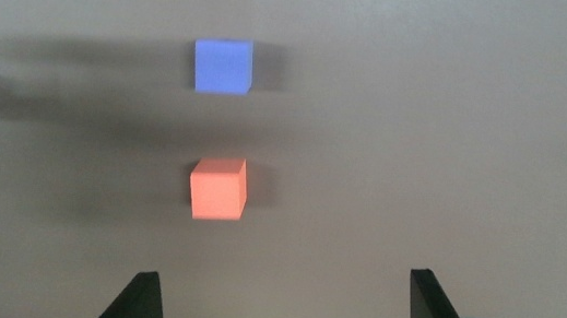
Input: I'm curious how wide the blue block at pixel (222, 61) is. In inches, please.
Output: About 2.6 inches
Input: Could you work out the distance between the blue block at pixel (222, 61) and the orange block at pixel (217, 179)? In inches, please.
Output: About 5.9 inches
Input: So how far away from us is the blue block at pixel (222, 61) in this picture? In inches, please.
Output: About 19.7 inches
